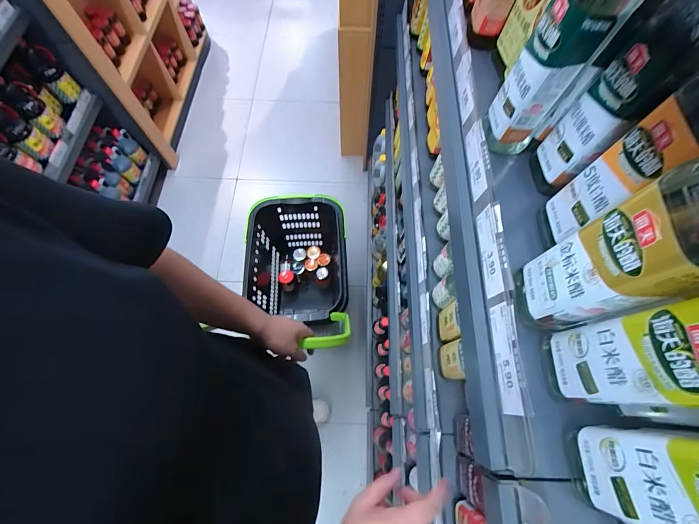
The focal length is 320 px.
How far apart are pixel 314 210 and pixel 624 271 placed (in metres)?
1.248

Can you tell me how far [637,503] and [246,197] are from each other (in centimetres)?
206.3

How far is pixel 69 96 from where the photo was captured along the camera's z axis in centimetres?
140.0

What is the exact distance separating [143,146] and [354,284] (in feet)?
4.673

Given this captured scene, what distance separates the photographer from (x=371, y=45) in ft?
4.489

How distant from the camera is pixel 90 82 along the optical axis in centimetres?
144.7

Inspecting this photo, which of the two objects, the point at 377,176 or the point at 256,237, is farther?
the point at 377,176

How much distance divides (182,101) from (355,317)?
1929 millimetres

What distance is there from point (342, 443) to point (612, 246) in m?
1.369

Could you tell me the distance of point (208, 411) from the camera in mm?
425

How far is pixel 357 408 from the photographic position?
4.613ft

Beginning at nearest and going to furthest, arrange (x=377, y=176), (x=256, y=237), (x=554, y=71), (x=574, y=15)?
1. (x=574, y=15)
2. (x=554, y=71)
3. (x=256, y=237)
4. (x=377, y=176)

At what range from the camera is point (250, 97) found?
2435 mm

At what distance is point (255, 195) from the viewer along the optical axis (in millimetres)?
1992

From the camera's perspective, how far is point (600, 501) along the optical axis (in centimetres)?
24.7

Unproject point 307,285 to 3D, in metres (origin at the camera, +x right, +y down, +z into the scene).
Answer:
(-0.216, 0.117, 1.614)

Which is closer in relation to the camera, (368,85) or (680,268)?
(680,268)

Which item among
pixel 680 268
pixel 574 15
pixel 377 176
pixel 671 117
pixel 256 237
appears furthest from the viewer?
pixel 377 176

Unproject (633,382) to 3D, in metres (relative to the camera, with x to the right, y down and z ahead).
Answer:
(0.195, 0.082, 0.218)

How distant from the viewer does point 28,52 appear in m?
1.271

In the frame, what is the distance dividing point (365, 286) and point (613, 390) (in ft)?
4.501

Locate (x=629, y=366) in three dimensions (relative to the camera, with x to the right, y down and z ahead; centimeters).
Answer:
(19.5, 7.3, 22.1)

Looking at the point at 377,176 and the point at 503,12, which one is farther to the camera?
the point at 377,176
